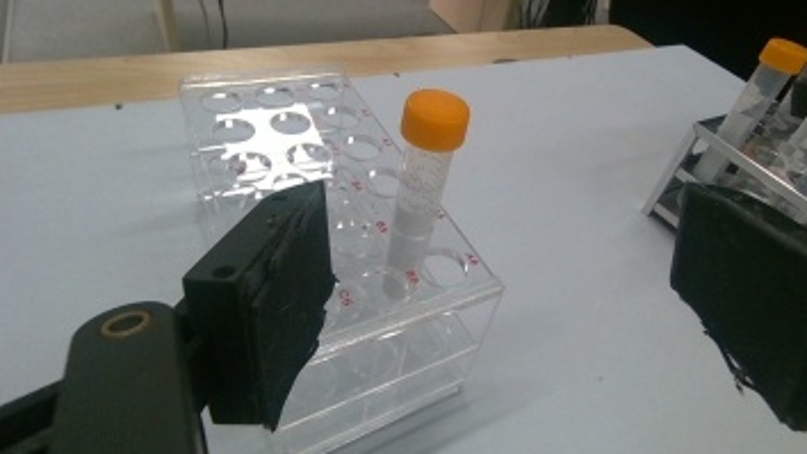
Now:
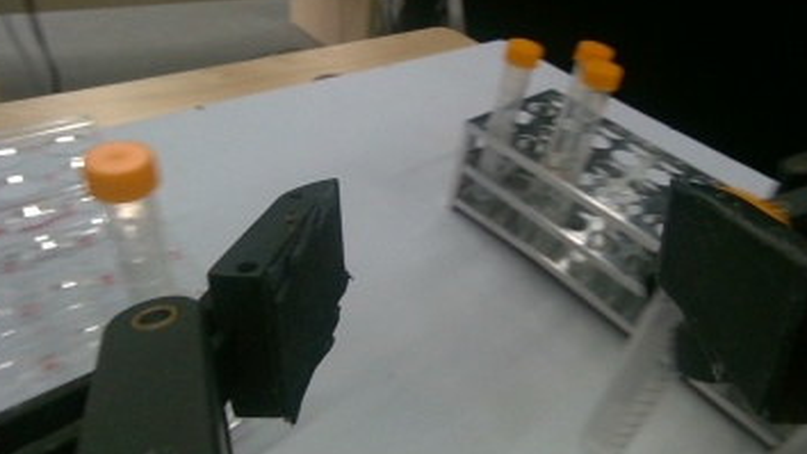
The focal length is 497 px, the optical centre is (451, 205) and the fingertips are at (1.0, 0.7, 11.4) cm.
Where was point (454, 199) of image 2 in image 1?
[655, 203]
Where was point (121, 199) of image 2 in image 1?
[433, 147]
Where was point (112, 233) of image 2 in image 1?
[408, 181]
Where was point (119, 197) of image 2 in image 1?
[432, 145]
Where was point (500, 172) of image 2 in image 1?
[722, 180]
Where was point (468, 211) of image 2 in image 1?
[667, 216]
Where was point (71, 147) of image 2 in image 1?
[329, 93]
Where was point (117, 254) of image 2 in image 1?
[397, 202]
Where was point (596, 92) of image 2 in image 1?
out of view
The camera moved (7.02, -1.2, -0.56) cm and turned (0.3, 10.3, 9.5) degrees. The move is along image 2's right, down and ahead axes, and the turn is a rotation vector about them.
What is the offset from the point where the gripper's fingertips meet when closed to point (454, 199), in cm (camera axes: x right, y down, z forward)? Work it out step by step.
Match in image 1: (655, 203)
Lens distortion: small
With the camera's turn undone = (655, 203) rotated by (-0.3, -10.3, -9.5) degrees = (554, 181)
Disparity in x = 554 - 454 = 100 px
Pixels from centre = 554 - 451 = 103 px
Depth = (focal length * move right - pixels from centre * move ahead) / disparity = (497 * 7.02 - 103 * (-0.56)) / 100 = (3488.94 - (-57.68)) / 100 = 3546.62 / 100 = 35.5 cm
Right of the camera = (x - centre x) * depth / focal length = (454 - 451) * 35.5 / 497 = 0.2 cm
Down from the camera = (y - centre y) * depth / focal length = (199 - 205) * 35.5 / 497 = -0.4 cm
Offset = (right, down, depth) - fingertips = (0.2, -0.4, 35.5) - (1.0, 0.7, 11.4) = (-0.8, -1.1, 24.1) cm
Would the fingertips close on that exact spot? no
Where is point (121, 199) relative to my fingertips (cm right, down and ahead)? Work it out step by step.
Match in image 1: (433, 147)
Lens distortion: small
With the camera's turn undone = (433, 147) rotated by (-0.3, -10.3, -9.5) degrees = (333, 160)
Disparity in x = 333 - 121 = 212 px
Pixels from centre = 333 - 451 = -118 px
Depth = (focal length * move right - pixels from centre * move ahead) / disparity = (497 * 7.02 - (-118) * (-0.56)) / 212 = (3488.94 - 66.08) / 212 = 3422.86 / 212 = 16.1 cm
Right of the camera = (x - centre x) * depth / focal length = (121 - 451) * 16.1 / 497 = -10.7 cm
Down from the camera = (y - centre y) * depth / focal length = (199 - 205) * 16.1 / 497 = -0.2 cm
Offset = (right, down, depth) - fingertips = (-10.7, -0.2, 16.1) - (1.0, 0.7, 11.4) = (-11.7, -0.9, 4.7) cm
Would the fingertips close on that exact spot? no
